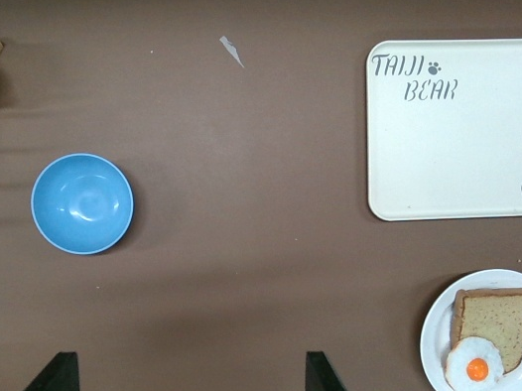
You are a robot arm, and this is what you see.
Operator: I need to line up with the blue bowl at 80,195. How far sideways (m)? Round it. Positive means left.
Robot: 0.18
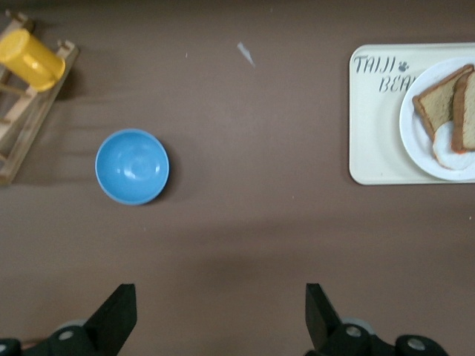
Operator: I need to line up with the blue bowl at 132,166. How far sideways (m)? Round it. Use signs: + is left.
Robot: 0.20
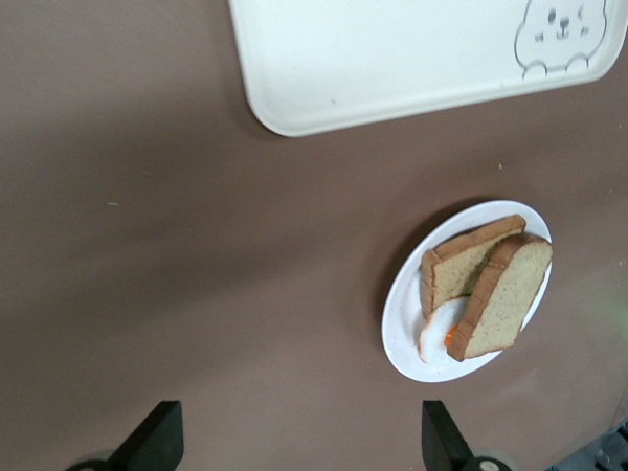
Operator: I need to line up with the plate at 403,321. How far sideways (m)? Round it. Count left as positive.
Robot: -0.09
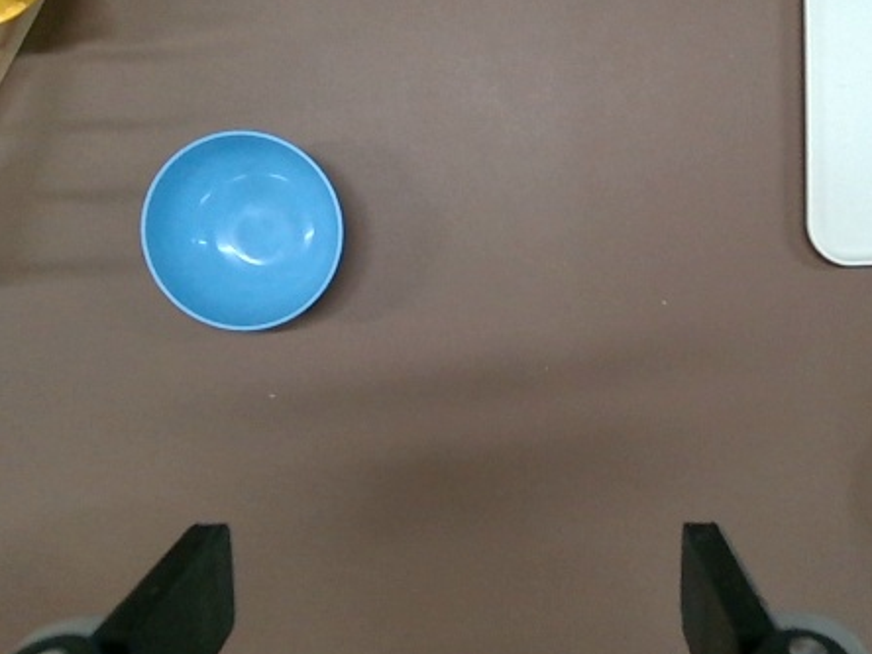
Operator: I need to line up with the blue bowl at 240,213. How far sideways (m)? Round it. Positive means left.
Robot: 0.18
